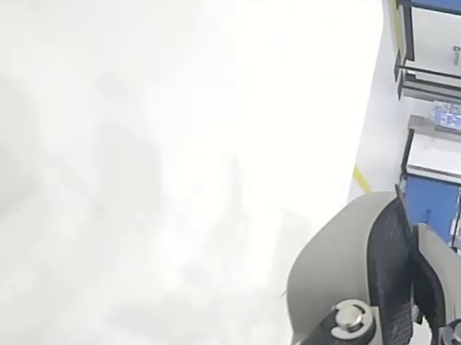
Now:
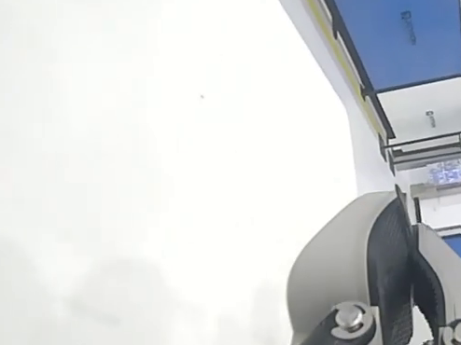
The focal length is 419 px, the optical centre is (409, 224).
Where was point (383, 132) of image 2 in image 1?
[403, 50]
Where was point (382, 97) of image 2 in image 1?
[415, 12]
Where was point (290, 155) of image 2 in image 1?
[312, 46]
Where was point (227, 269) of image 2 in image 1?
[215, 149]
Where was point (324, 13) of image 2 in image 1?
out of view
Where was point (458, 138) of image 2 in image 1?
out of view
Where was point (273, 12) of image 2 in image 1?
out of view
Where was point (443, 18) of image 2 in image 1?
out of view
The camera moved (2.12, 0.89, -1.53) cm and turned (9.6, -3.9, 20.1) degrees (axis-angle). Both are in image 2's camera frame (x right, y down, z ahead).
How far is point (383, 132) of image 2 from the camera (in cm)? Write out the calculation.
In image 1: (403, 50)
Lens distortion: small
Without the rotation = (403, 50) rotated by (-9.6, 3.9, -20.1) degrees = (386, 134)
Shift in x = 386 - 383 = 3 px, too small to triangulate
Depth ~ 388.9 cm
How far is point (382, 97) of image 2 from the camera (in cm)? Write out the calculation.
In image 1: (415, 12)
Lens distortion: small
Without the rotation = (415, 12) rotated by (-9.6, 3.9, -20.1) degrees = (385, 98)
Shift in x = 385 - 382 = 3 px, too small to triangulate
Depth ~ 342.2 cm
